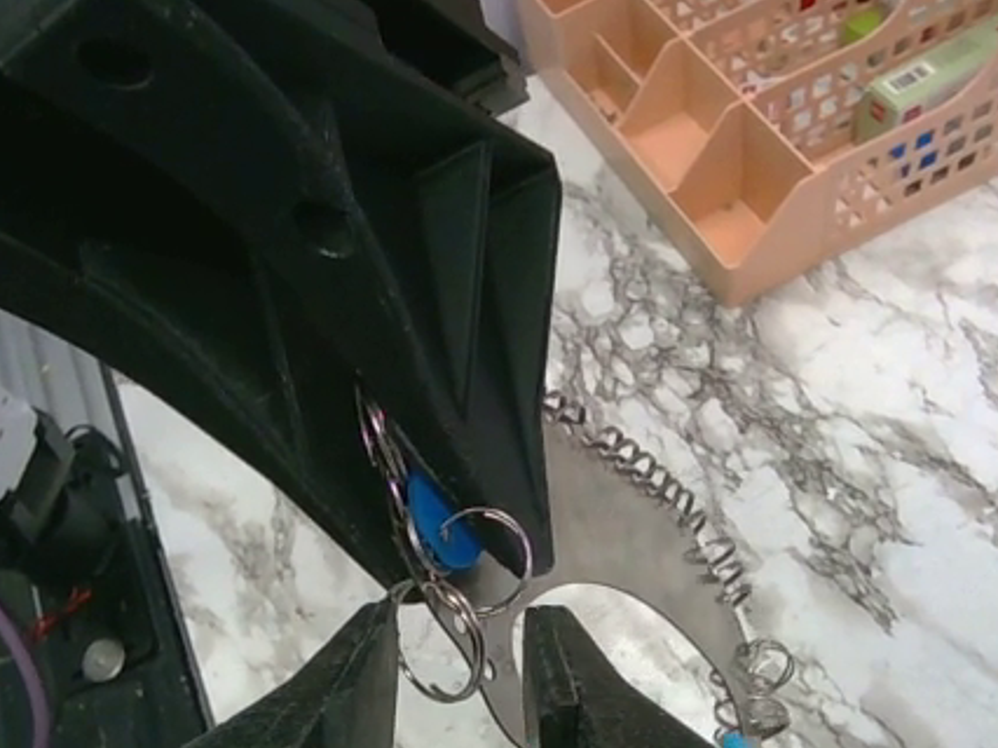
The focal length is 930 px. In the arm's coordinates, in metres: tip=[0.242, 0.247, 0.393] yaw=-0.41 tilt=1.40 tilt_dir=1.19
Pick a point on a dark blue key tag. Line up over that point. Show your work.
Dark blue key tag: pixel (455, 547)
Going straight down, the gripper lands at: (489, 663)
Gap right in the picture ≈ -0.003 m
Gap up in the picture ≈ 0.017 m
Picture right, in the arm's axes = (cos(yaw), sin(yaw)) = (cos(-0.41), sin(-0.41)) = (0.917, -0.399)
Picture up, in the arm's axes = (-sin(yaw), cos(yaw)) = (0.399, 0.917)
Move = gap right × picture right + gap up × picture up = -0.003 × (0.917, -0.399) + 0.017 × (0.399, 0.917) = (0.004, 0.017) m
New position = tip + move = (0.242, 0.247) + (0.004, 0.017) = (0.246, 0.264) m
Distance to move = √(0.004² + 0.017²) = 0.017 m
Lined up to begin with (within 0.02 m)? 0.017 < 0.02, so yes
